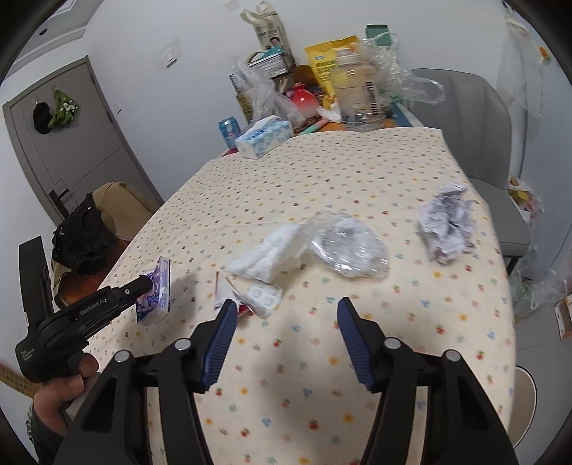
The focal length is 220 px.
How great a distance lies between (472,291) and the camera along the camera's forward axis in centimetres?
14.5

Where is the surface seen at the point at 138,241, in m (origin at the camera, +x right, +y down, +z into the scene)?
(-0.351, -0.010, 0.436)

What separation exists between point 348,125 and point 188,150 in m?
1.150

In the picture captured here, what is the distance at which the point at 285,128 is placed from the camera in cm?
53.3

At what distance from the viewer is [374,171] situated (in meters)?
0.328

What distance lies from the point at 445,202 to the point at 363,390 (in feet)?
0.579

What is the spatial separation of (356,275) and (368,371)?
0.131 m

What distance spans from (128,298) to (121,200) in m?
0.585

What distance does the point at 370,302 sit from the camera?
0.595 feet

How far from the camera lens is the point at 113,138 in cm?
121.8

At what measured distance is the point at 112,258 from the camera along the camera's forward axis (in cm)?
57.9

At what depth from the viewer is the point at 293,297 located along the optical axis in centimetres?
21.3

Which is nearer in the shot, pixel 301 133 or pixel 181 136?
pixel 301 133

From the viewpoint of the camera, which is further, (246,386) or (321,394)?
(246,386)

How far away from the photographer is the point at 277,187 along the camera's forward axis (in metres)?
0.383

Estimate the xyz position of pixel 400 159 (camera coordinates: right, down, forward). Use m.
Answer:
(0.206, -0.154, 0.334)

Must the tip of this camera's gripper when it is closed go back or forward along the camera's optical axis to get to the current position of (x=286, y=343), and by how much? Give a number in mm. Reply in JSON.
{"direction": "forward", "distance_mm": 51}

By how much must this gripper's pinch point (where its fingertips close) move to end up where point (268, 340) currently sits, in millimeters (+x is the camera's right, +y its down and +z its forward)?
(-17, 50, 58)

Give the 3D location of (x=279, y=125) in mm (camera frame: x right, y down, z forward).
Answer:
(-19, -317, 522)

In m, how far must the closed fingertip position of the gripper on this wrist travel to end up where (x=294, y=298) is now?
0.083

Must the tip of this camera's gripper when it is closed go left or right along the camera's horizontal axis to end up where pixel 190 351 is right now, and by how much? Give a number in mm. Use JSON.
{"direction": "left", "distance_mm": 37}

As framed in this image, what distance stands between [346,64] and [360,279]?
19.67 inches

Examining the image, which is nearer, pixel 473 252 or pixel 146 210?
pixel 473 252

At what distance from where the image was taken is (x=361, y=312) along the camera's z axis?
0.179 meters

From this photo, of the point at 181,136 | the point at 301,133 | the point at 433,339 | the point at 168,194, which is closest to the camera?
the point at 433,339

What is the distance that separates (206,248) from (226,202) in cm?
12.1

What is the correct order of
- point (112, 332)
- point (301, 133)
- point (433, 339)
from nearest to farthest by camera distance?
point (433, 339), point (112, 332), point (301, 133)
